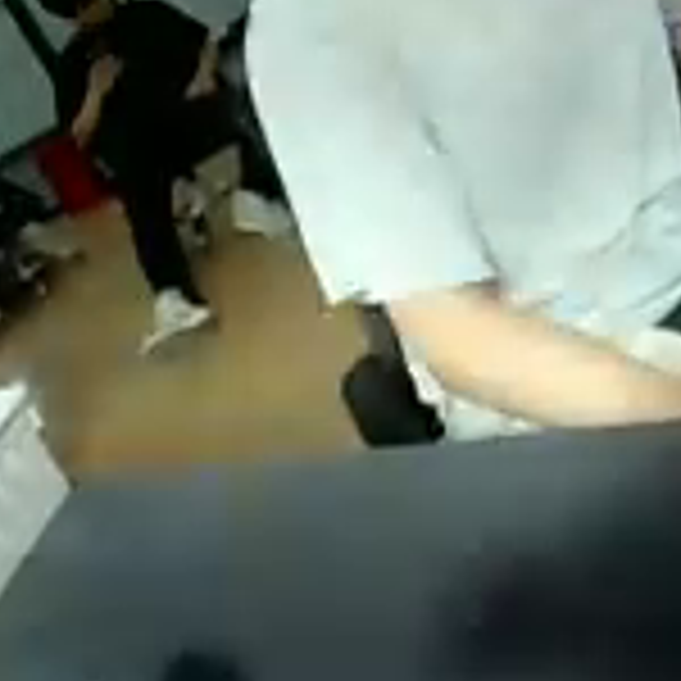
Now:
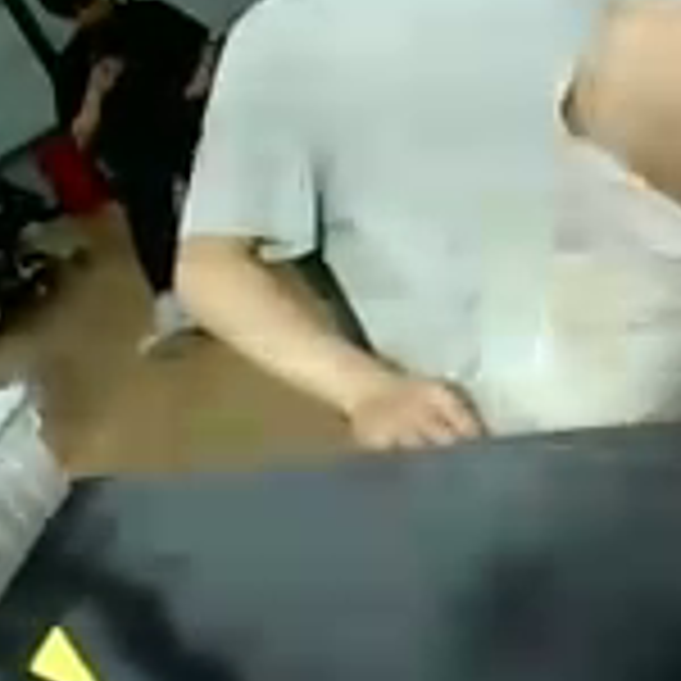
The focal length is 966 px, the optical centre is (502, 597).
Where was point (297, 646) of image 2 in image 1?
[299, 646]
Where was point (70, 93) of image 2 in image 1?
[70, 93]
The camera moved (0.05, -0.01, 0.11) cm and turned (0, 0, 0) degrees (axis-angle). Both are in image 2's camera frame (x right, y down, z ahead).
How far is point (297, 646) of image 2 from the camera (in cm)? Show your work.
Match in image 1: (299, 646)
Lens distortion: small
Without the rotation = (299, 646) rotated by (0, 0, 0) degrees = (299, 646)
Disparity in x = 299 - 297 = 2 px, too small to triangulate
Estimated depth ≈ 40.4 cm
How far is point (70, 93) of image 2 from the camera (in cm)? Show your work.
Match in image 1: (70, 93)
Lens distortion: too large to triangulate
Estimated depth ≈ 252.1 cm
